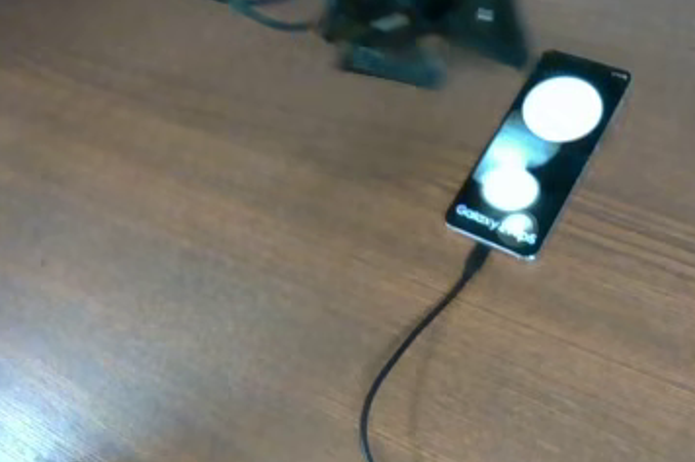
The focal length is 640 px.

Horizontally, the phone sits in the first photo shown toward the right.
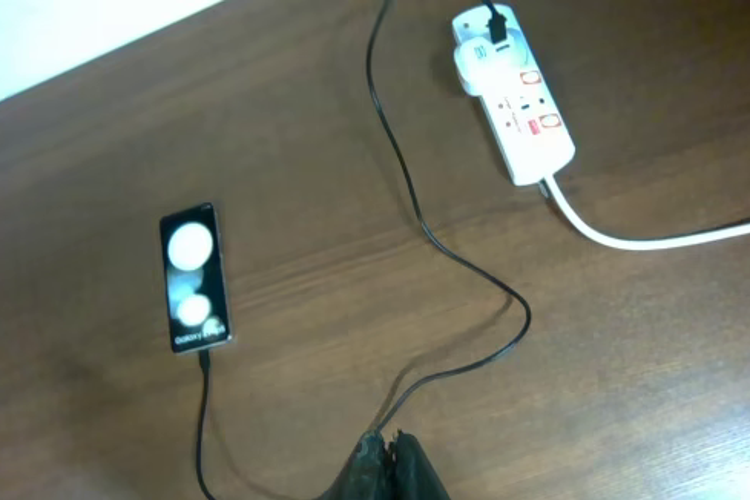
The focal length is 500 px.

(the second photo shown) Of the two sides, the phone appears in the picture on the left.
